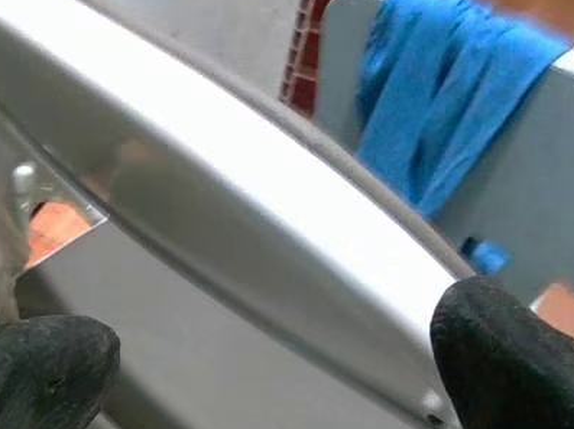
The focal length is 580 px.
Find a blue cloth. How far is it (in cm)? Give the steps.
Pixel: (450, 67)
Endpoints: (373, 32), (498, 130)
Apparent size = √((498 - 373)² + (130 - 32)²) = 159 px
True size ≈ 12.1 cm
Distance = focal length · true size / apparent size = 580 · 12.1 / 159 = 44.1 cm
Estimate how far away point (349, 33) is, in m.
0.470
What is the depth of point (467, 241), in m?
0.505
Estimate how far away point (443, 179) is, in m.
0.458
